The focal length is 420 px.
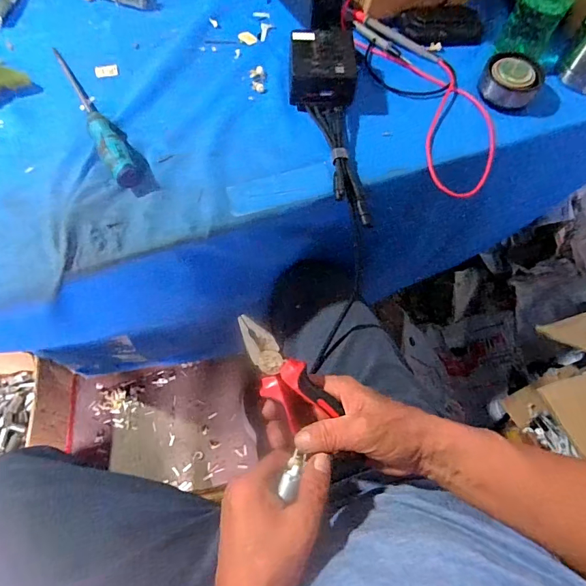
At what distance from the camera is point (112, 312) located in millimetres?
502

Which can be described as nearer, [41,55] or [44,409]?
[41,55]

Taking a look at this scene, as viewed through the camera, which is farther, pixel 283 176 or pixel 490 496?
pixel 283 176

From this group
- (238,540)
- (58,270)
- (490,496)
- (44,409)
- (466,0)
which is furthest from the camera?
(44,409)

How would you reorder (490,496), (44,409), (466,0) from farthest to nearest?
(44,409)
(466,0)
(490,496)

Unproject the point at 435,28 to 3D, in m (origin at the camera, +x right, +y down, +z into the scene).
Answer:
(0.188, -0.348, 0.548)

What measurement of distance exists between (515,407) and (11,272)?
82.5 cm

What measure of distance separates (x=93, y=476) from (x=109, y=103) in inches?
16.61

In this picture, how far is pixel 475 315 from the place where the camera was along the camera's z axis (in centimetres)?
98.0

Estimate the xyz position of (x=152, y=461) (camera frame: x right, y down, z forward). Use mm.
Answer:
(-310, 374, 923)

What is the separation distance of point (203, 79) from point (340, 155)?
204 mm

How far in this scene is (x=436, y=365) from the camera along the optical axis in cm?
94.4

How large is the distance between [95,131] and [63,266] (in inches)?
6.09

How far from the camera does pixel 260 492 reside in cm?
30.6

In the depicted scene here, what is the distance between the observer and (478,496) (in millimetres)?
334

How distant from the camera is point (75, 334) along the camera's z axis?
0.49 meters

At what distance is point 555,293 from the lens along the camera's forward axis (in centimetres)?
89.5

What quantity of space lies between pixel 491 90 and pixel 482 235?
421 mm

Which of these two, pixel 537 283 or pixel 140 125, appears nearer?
pixel 140 125

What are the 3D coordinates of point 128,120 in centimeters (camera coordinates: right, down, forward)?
(-18.8, -19.7, 47.6)

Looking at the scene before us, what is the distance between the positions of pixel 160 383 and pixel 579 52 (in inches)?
38.09

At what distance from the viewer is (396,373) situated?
0.48 m

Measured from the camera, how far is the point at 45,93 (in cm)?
49.2
